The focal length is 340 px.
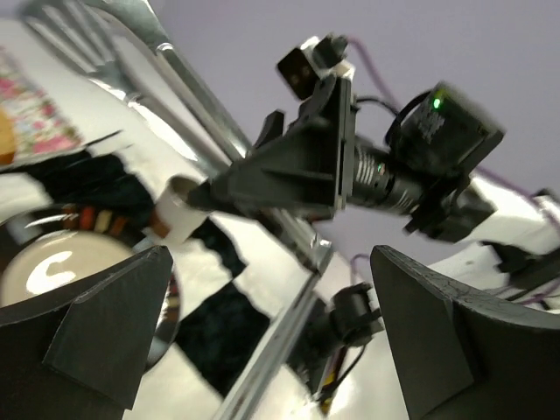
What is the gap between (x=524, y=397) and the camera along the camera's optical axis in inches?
2.33

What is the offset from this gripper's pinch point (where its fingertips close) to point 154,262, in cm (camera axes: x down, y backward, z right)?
(0.1, 2.1, -4.2)

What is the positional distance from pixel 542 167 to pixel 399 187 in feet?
1.836

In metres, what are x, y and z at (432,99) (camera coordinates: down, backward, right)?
(-0.090, -0.264, 0.117)

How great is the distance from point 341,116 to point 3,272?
1.165 ft

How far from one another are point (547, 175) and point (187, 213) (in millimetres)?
690

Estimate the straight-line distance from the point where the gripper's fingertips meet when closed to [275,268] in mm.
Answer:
523

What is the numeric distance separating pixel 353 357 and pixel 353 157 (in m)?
0.528

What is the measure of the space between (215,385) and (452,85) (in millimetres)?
680

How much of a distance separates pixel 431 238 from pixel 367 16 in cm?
54.8

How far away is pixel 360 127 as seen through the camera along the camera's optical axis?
767 millimetres

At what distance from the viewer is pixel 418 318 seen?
96 millimetres

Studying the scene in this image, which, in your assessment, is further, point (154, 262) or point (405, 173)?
point (405, 173)

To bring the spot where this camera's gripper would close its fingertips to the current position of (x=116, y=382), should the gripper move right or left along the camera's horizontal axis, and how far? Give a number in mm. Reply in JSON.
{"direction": "left", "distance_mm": 43}

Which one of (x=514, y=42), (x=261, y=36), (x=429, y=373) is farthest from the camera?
(x=261, y=36)

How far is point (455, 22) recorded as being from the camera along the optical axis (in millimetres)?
635

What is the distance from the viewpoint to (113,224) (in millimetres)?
444

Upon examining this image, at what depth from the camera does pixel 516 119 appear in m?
0.656

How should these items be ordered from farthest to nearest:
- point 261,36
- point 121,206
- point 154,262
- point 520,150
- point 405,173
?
point 261,36
point 520,150
point 121,206
point 405,173
point 154,262

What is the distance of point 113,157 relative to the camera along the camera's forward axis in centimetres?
52.5

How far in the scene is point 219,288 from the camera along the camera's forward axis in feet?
1.724

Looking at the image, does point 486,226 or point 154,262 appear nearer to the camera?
point 154,262

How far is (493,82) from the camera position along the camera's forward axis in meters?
0.648

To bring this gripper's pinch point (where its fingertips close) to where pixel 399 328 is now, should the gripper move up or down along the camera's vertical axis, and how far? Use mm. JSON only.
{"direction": "down", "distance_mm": 21}

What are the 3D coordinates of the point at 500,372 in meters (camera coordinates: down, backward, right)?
(0.028, -0.061, 0.039)

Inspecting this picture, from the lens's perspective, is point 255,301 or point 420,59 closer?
point 255,301

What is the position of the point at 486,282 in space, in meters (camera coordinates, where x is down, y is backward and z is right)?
(0.095, -0.482, 0.289)
